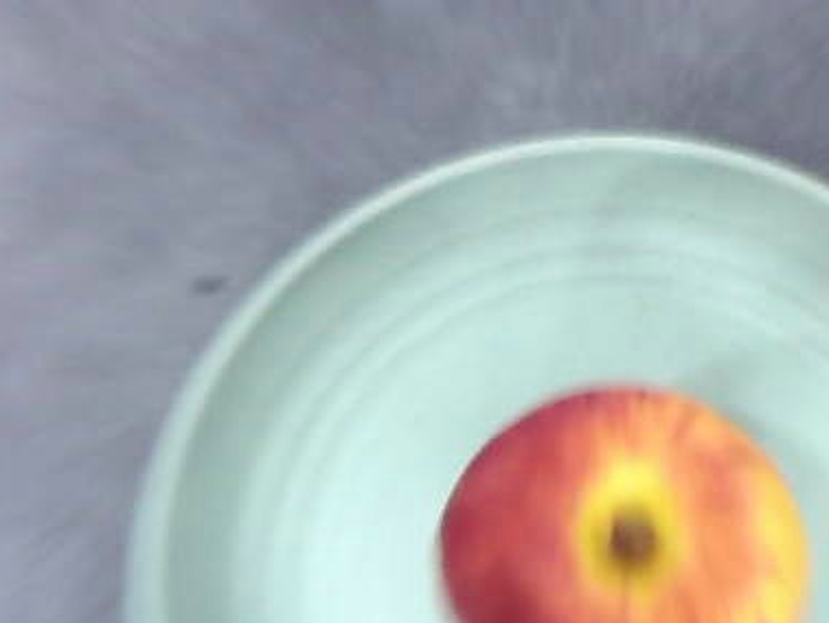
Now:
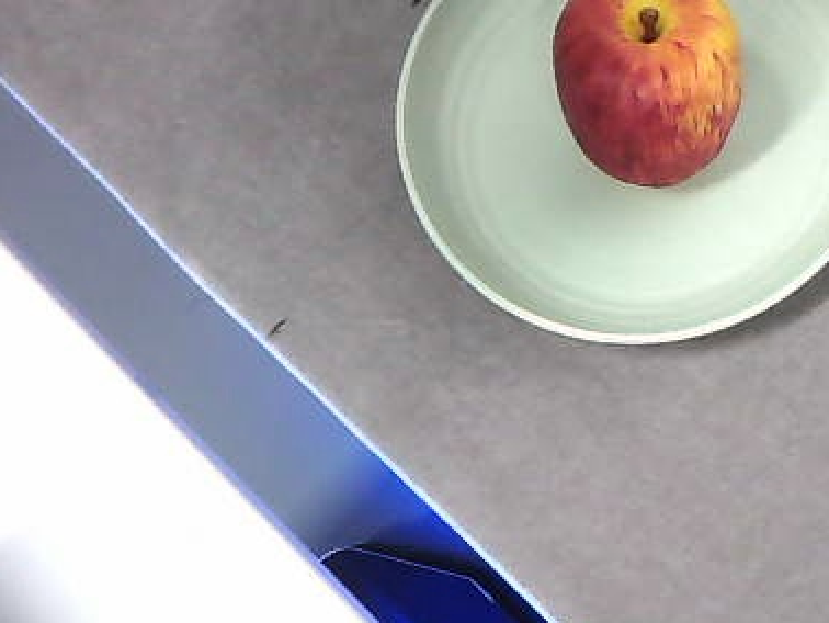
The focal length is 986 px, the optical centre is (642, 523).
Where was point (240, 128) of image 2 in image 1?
out of view
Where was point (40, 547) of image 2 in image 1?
out of view
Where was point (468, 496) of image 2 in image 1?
out of view
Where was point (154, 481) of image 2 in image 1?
out of view
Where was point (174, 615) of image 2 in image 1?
out of view
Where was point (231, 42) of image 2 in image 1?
out of view
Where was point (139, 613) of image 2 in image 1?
out of view
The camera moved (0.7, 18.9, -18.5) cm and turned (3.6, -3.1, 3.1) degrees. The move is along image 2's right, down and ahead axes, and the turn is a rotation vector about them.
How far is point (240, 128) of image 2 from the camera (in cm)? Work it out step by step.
Same point in image 1: out of view, so can't triangulate
Estimated depth ≈ 43.4 cm
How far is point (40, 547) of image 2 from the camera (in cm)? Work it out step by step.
Same point in image 1: out of view, so can't triangulate
Estimated depth ≈ 40.2 cm
